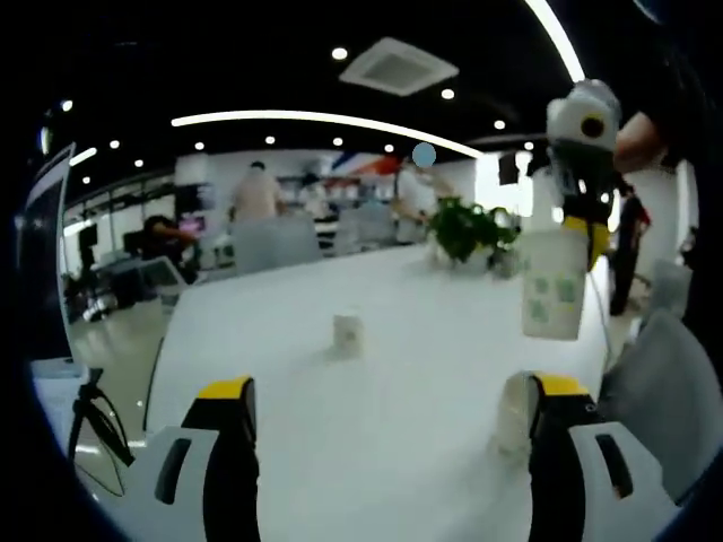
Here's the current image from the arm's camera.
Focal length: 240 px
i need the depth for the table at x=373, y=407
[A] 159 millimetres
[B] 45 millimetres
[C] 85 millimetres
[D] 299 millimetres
D

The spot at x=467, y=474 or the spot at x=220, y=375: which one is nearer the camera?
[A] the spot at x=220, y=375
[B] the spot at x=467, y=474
B

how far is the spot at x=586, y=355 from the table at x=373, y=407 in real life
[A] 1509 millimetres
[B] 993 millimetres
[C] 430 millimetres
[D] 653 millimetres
C

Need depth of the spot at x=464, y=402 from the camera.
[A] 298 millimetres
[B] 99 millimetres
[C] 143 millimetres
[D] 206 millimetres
A

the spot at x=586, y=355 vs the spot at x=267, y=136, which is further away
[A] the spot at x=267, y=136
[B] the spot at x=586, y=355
A

